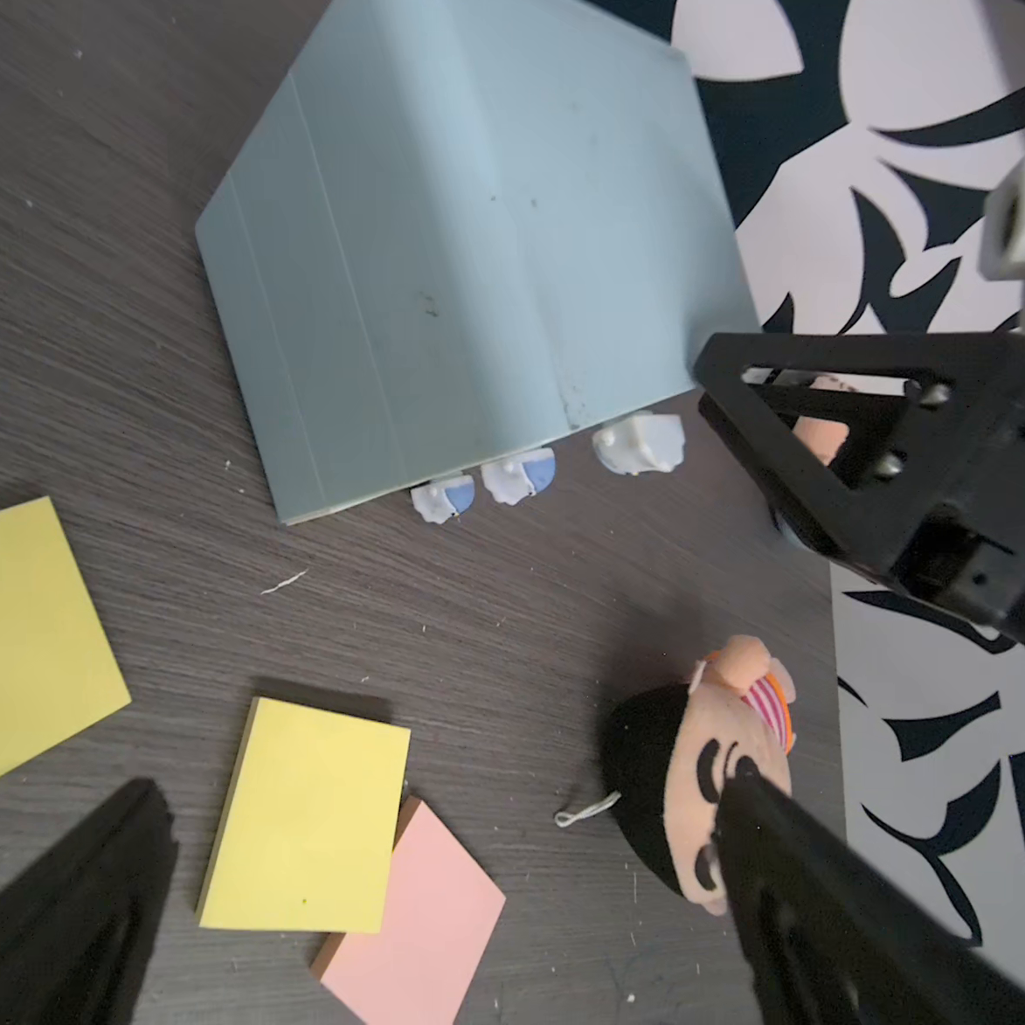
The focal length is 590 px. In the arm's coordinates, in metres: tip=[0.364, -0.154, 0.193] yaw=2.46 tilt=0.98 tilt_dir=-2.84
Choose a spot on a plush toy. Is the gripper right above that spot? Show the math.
Plush toy: pixel (701, 731)
Where the gripper would land: (136, 731)
Gap right in the picture: about 0.279 m
Gap up in the picture: about -0.011 m
Picture right, in the arm's axes = (cos(yaw), sin(yaw)) = (cos(2.46), sin(2.46)) = (-0.777, 0.630)
Picture up, in the arm's axes = (-sin(yaw), cos(yaw)) = (-0.630, -0.777)
Move = gap right * picture right + gap up * picture up = 0.279 * (-0.777, 0.630) + (-0.011) * (-0.630, -0.777) = (-0.210, 0.184) m
Target = tip + move = (0.364, -0.154) + (-0.210, 0.184) = (0.154, 0.030) m
Length of the move = sqrt((-0.210)^2 + 0.184^2) = 0.279 m
Lined up (within 0.02 m)? 0.279 >= 0.02, so no
